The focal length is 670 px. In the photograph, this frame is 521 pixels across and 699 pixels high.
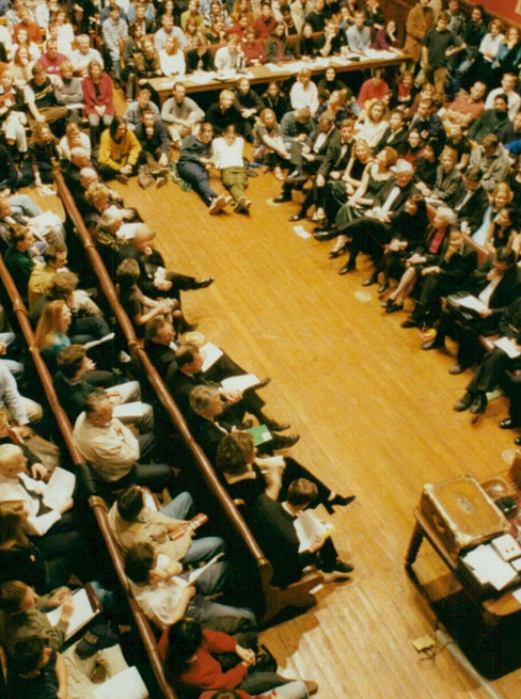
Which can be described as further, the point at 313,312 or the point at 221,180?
the point at 221,180

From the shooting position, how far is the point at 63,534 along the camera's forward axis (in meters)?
3.40

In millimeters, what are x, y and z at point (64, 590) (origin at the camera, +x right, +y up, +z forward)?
(-922, -1135, 3033)

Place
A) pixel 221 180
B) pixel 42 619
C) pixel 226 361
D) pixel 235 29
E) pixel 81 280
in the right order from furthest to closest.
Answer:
pixel 235 29 → pixel 221 180 → pixel 81 280 → pixel 226 361 → pixel 42 619

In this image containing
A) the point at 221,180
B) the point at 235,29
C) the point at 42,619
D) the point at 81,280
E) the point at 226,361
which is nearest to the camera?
the point at 42,619

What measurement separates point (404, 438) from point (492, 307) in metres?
1.32

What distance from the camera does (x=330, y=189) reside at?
23.0 feet

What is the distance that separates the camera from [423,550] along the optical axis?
12.9 ft

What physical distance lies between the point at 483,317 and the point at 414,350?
0.59 meters

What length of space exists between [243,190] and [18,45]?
3.87m

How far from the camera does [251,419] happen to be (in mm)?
4699

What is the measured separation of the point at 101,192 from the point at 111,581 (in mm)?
3647

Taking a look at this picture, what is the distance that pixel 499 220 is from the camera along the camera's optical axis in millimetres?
5580

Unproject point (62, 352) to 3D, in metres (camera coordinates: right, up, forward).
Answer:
(-1.17, -0.02, 3.94)

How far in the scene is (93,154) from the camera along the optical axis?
799cm

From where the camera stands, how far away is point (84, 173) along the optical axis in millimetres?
6129

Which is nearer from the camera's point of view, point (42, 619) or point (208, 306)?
point (42, 619)

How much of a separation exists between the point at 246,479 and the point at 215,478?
0.60ft

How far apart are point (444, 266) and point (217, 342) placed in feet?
6.42

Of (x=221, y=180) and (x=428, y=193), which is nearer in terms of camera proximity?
(x=428, y=193)

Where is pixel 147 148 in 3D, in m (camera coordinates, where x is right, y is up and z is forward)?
(-1.33, 2.32, 8.10)

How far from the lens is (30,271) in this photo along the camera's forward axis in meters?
5.08

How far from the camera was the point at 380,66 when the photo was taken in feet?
33.8
